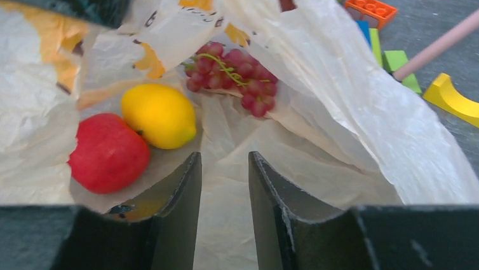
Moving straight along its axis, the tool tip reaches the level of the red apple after 56mm.
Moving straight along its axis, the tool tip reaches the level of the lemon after 100mm.
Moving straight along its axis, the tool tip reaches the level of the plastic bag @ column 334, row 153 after 74mm.
